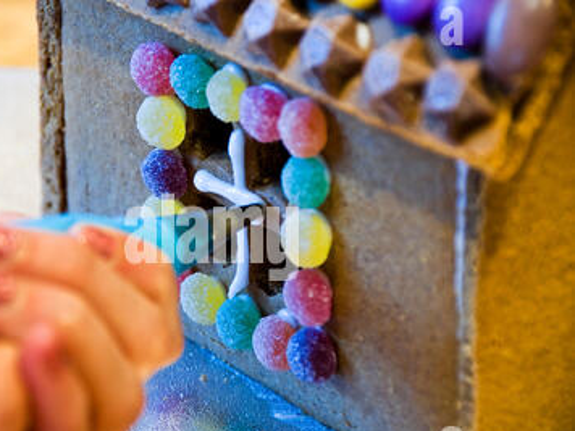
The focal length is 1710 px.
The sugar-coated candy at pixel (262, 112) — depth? From the look of it, the sugar-coated candy at pixel (262, 112) is 16.3 in from the camera.
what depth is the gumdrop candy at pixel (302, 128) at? The depth of the gumdrop candy at pixel (302, 128) is 16.0 in.
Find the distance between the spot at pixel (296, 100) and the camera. Looking through the camera, the spot at pixel (296, 100) is about 16.0 in away.
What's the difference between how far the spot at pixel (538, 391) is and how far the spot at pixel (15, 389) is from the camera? In this image, the spot at pixel (538, 391) is behind the spot at pixel (15, 389) by roughly 2.5 in.
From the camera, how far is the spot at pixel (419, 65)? Looking through the camera, the spot at pixel (419, 65) is about 14.5 in away.
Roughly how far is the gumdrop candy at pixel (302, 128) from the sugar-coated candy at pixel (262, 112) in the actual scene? Measured in 3D, the distance from the gumdrop candy at pixel (302, 128) to the sugar-coated candy at pixel (262, 112) is 0.5 in.
